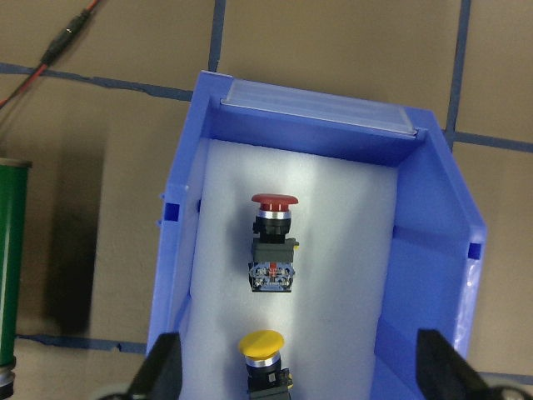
Q: How deep is the yellow button at [260, 345] relative to the fingertips, in the gripper's pointing direction? Use cm. Return JSON.
A: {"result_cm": 14}
Q: Looking through the gripper camera, what's the vertical distance between the gripper's aim line and the yellow button at [260, 345]? Use cm. Return JSON. Use signs: + is up.
A: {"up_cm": -8}
Q: Figure out whether the yellow button at [260, 345] lies left or right of the hand. Return JSON.
A: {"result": "left"}
